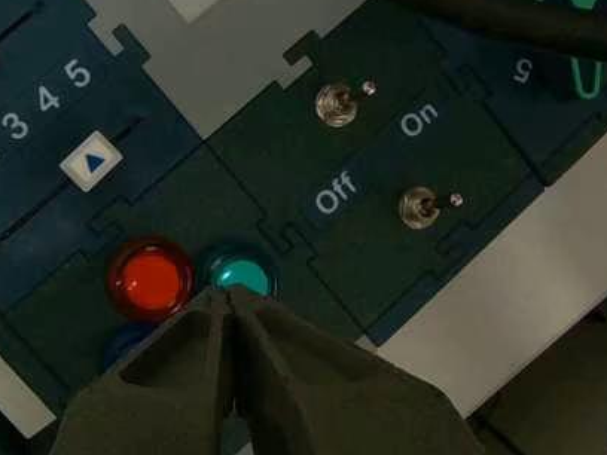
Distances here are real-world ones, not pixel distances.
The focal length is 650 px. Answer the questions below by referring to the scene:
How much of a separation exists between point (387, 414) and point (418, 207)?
0.620 feet

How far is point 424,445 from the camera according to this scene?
7.8 centimetres

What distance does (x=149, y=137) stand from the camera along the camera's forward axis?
0.774ft

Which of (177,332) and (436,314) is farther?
(436,314)

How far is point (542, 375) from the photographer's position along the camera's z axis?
1.901ft

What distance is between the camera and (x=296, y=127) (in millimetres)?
254

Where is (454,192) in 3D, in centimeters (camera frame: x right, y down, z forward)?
(6.0, -1.5, 27.8)

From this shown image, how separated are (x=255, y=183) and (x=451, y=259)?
8.8 cm

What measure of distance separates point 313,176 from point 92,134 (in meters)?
0.09

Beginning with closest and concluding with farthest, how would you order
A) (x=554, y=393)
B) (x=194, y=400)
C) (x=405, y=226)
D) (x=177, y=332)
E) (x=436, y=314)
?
1. (x=194, y=400)
2. (x=177, y=332)
3. (x=405, y=226)
4. (x=436, y=314)
5. (x=554, y=393)

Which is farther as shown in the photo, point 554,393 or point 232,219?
point 554,393

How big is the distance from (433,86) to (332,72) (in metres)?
0.04

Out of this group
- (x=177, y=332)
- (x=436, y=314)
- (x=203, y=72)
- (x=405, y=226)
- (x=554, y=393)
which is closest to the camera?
(x=177, y=332)

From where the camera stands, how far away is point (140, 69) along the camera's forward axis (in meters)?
0.23

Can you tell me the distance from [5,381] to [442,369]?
233 millimetres

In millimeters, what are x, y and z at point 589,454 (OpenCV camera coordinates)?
(204, 165, 519)

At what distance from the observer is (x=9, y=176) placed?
0.22m

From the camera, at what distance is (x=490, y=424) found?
548 millimetres

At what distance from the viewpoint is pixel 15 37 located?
8.59 inches

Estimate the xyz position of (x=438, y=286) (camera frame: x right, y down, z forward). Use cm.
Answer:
(5.3, 2.4, 27.8)

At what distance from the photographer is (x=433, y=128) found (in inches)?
10.76

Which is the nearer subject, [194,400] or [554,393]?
[194,400]
